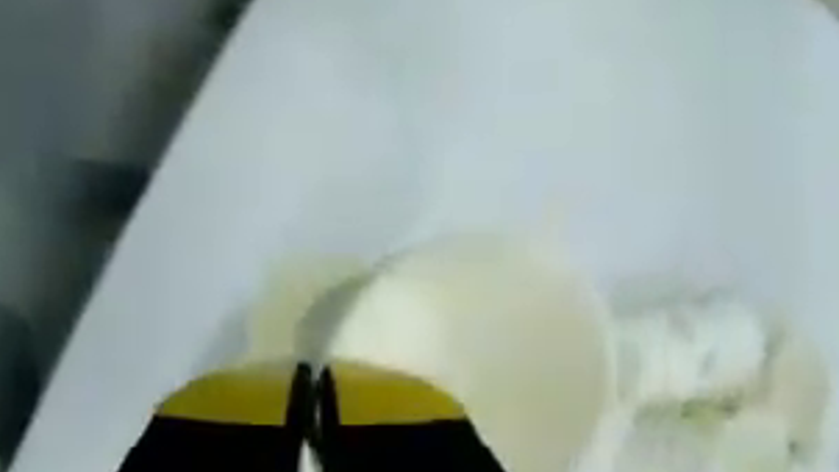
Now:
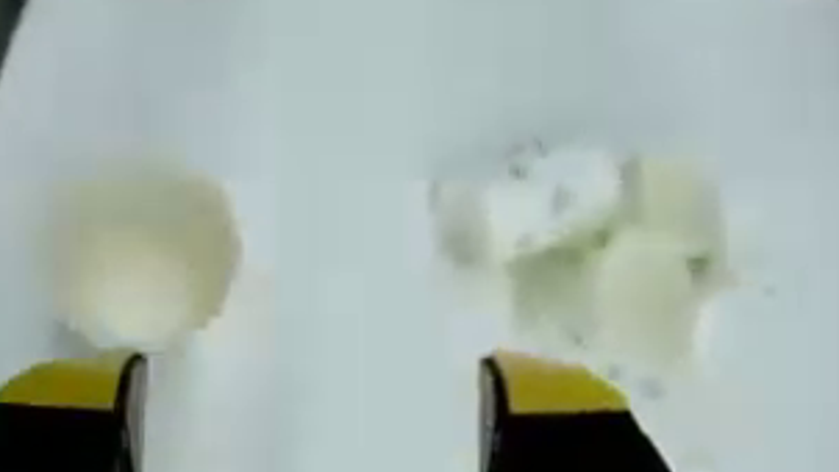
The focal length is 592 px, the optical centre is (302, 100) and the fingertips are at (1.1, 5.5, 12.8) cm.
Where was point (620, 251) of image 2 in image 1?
[742, 423]
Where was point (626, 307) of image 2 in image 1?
out of view
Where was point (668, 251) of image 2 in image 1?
[777, 432]
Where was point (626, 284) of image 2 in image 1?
[737, 455]
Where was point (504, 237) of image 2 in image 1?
[647, 382]
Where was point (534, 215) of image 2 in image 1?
[682, 370]
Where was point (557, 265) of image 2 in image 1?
[684, 420]
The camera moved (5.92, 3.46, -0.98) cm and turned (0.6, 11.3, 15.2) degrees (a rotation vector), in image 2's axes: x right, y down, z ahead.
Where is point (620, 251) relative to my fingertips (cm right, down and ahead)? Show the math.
In image 1: (742, 423)
Lens distortion: too large to triangulate
Depth by eye ~ 25.1 cm
Right of the camera ~ 15.4 cm
Down from the camera ~ 7.3 cm
From the fingertips = (right, down, depth) - fingertips = (15.4, 7.3, 25.1) - (1.1, 5.5, 12.8) = (14.3, 1.8, 12.3) cm
Would closing now pinch that exact spot? no
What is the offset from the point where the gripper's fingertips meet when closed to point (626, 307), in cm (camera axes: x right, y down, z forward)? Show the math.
In image 1: out of view, so can't triangulate
Depth by eye ~ 23.7 cm
Right of the camera ~ 15.3 cm
Down from the camera ~ 9.8 cm
From the fingertips = (right, down, depth) - fingertips = (15.3, 9.8, 23.7) - (1.1, 5.5, 12.8) = (14.2, 4.3, 10.9) cm
Would closing now pinch that exact spot? no
